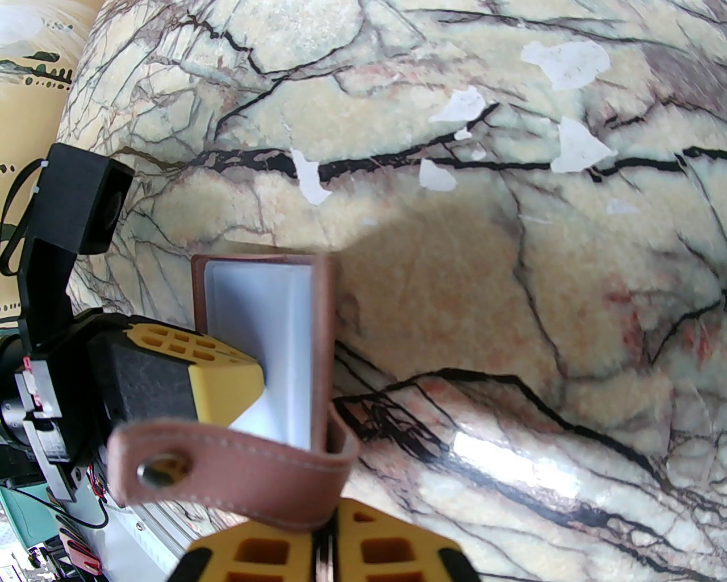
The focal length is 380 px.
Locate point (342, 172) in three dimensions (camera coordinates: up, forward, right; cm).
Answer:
(5.0, 15.3, 0.6)

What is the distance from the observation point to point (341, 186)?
15.3 cm

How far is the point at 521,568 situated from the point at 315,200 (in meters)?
0.187

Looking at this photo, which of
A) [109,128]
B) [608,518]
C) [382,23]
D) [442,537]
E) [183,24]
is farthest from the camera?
[109,128]

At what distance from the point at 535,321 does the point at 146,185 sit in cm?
25.1

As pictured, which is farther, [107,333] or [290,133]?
[290,133]

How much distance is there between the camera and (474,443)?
5.00 inches

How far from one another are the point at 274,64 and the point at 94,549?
2.587 ft

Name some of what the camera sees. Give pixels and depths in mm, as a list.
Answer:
- snap strap (226, 466): 64 mm

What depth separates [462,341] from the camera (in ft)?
0.424

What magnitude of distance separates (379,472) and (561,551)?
0.092 meters

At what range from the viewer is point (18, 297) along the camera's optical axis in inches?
19.04

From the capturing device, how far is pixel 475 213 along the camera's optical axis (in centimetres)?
12.4

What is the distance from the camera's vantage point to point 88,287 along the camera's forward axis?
308 mm

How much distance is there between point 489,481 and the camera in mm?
123

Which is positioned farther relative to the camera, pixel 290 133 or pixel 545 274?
pixel 290 133

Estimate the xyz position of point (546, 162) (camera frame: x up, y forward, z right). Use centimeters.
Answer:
(4.5, 10.8, 7.5)

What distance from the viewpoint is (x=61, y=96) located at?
1.417ft
